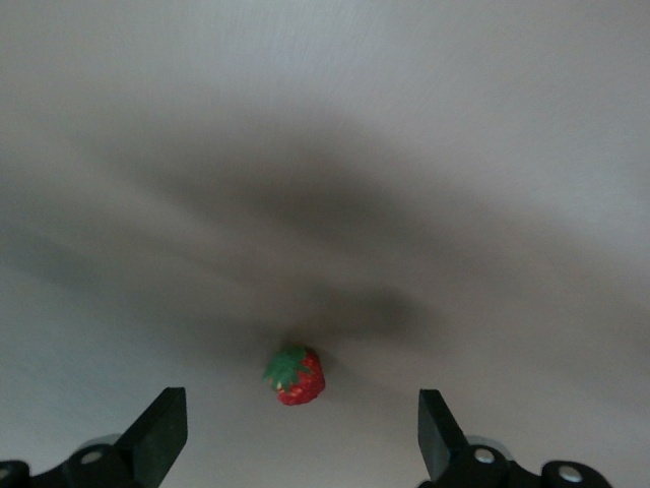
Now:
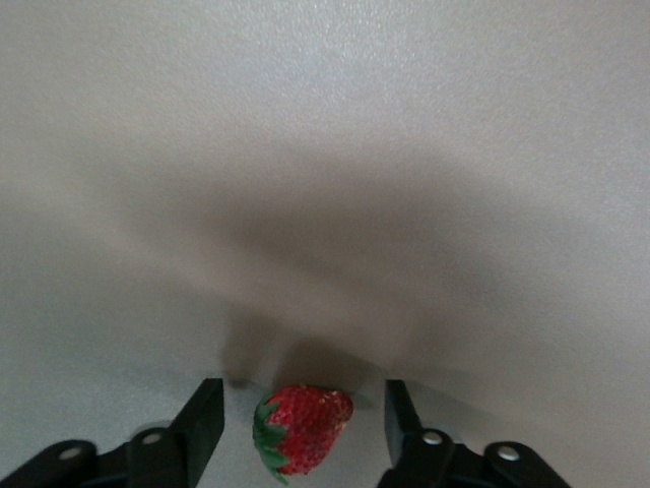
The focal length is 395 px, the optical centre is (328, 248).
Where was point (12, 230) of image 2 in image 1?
[87, 274]
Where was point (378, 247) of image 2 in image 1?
[329, 293]
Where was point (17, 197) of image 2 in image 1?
[93, 254]
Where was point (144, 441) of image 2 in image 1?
on the gripper
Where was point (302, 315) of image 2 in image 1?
[279, 331]
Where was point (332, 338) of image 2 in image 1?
[298, 345]
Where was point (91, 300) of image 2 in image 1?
[138, 319]
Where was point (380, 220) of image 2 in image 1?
[331, 277]
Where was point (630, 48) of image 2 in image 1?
[475, 193]
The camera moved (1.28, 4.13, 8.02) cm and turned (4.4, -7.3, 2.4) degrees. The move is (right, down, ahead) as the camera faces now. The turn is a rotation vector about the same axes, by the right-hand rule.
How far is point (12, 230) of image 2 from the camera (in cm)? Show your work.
Same point in image 1: (87, 274)
Lens distortion: small
Without the rotation = (87, 274) rotated by (-4.4, 7.3, -2.4) degrees = (152, 311)
Parallax in x = 152 - 12 = 140 px
Pixels from centre = 152 - 328 = -176 px
Depth = (focal length * move right - pixels from centre * move ahead) / parallax = (395 * 1.28 - (-176) * 8.02) / 140 = (505.6 - (-1411.52)) / 140 = 1917.12 / 140 = 13.7 cm
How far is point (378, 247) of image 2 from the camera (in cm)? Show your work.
Same point in image 1: (329, 293)
Lens distortion: small
Without the rotation = (329, 293) rotated by (-4.4, 7.3, -2.4) degrees = (383, 323)
Parallax in y = 323 - 247 = 76 px
Pixels from centre = 323 - 248 = 75 px
Depth = (focal length * move down - pixels from centre * move ahead) / parallax = (395 * 4.13 - 75 * 8.02) / 76 = (1631.35 - 601.5) / 76 = 1029.85 / 76 = 13.6 cm
